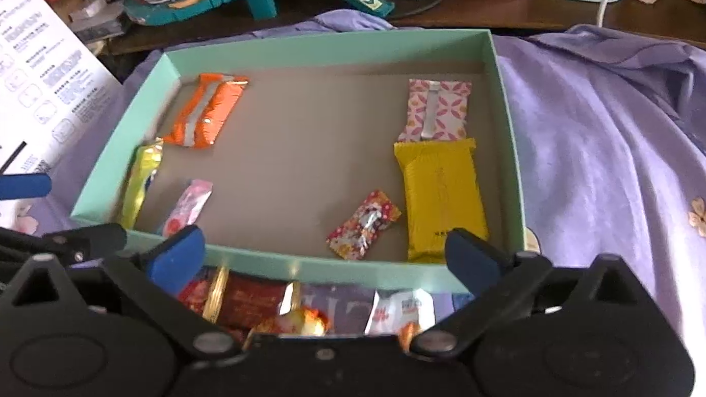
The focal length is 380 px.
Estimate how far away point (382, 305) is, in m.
0.26
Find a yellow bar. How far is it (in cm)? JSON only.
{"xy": [445, 198], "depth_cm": 28.0}
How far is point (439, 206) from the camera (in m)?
0.28
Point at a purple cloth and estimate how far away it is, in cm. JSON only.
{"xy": [615, 133], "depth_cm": 29.4}
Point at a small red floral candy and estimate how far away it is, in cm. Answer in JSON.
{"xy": [363, 224], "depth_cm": 29.0}
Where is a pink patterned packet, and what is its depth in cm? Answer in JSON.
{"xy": [437, 110], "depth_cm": 34.8}
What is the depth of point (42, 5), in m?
0.55
